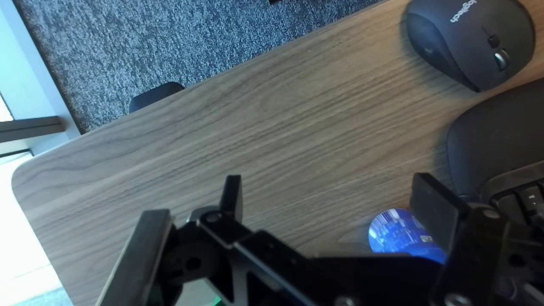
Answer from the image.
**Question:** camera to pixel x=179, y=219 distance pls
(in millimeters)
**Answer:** about 332 millimetres

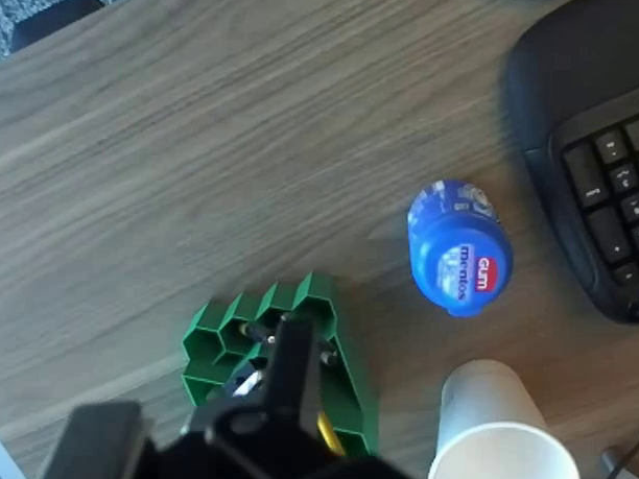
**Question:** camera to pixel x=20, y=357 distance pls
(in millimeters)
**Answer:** about 571 millimetres

